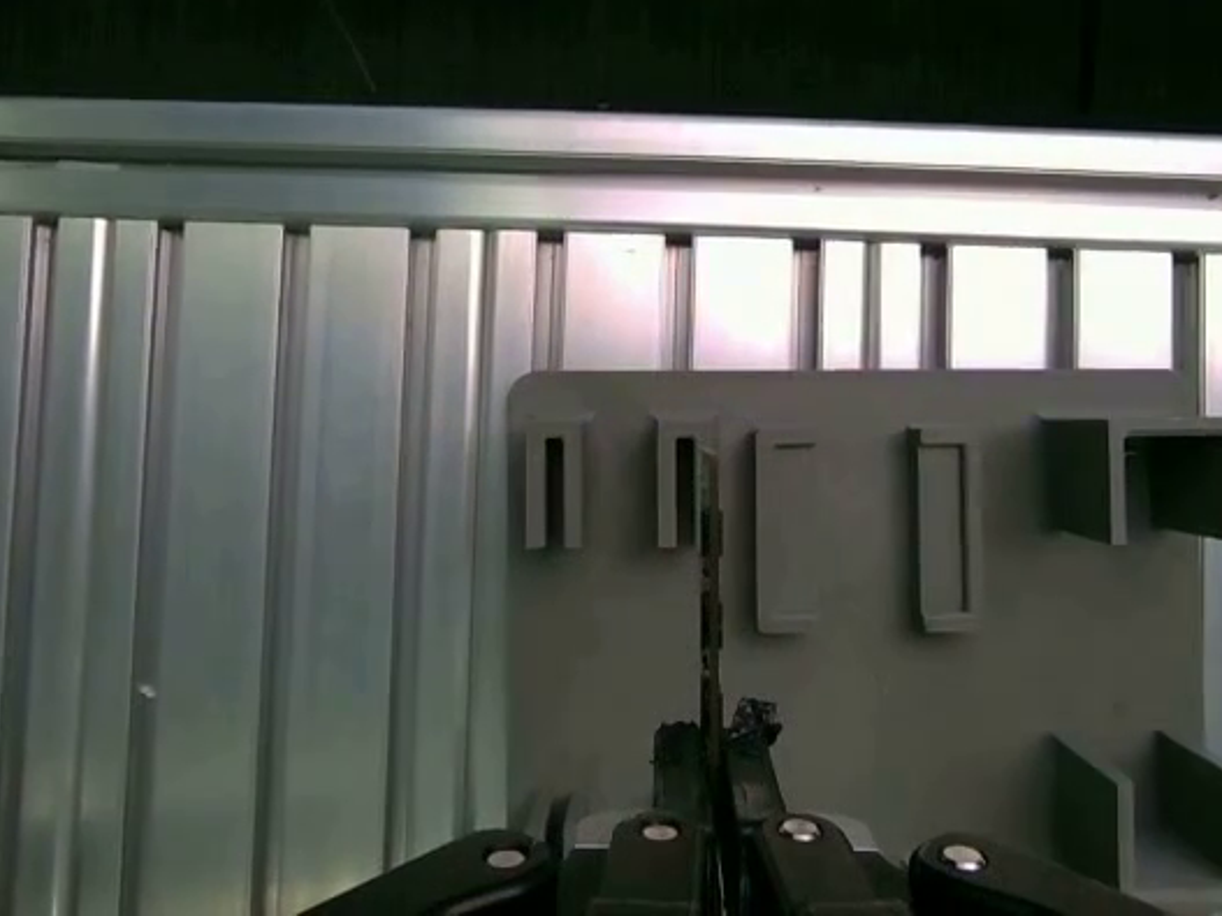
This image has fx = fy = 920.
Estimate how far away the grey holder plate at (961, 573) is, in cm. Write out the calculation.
Real size ≈ 20.6 cm
Edge pixels: (511, 641), (1199, 641)
Size in pixels = 1199 − 511 = 688 px
Distance from the camera = focal length × real size ÷ size in pixels = 920 × 20.6 ÷ 688 = 27.5 cm
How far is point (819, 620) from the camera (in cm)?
27.2
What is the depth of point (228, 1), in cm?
106.1
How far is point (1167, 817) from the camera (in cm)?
26.0
